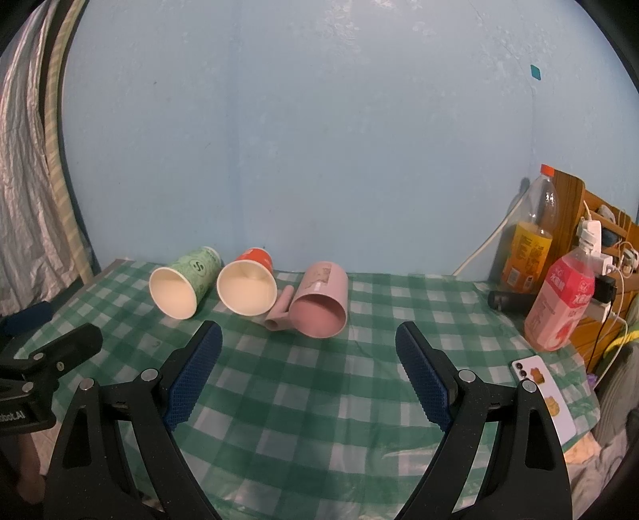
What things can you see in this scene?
There are two paper cups, a pink mug, two plastic bottles, a phone, some cables and a checked tablecloth in front of a pale blue wall.
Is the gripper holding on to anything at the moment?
No, its jaws are open and nothing is between them.
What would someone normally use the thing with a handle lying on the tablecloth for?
Drinking hot drinks
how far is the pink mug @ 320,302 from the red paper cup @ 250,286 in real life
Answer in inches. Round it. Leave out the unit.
4
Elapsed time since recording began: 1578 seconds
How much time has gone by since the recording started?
1578 seconds have gone by since the recording started.
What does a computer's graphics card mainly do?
It mainly processes and produces the images shown on the screen.
